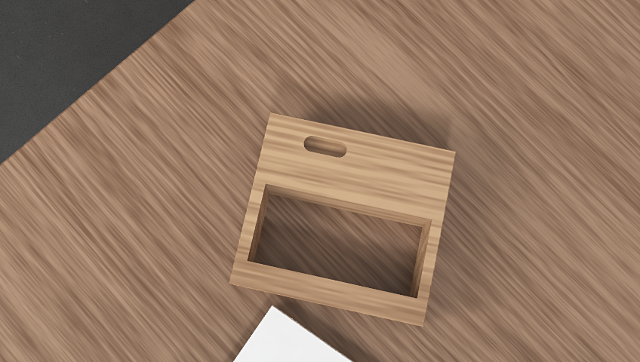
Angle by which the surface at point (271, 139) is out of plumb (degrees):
90
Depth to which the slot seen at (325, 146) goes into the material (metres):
0.008
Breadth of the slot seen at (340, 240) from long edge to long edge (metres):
0.050
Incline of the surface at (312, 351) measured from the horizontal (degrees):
0
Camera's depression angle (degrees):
79
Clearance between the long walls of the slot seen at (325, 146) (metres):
0.011
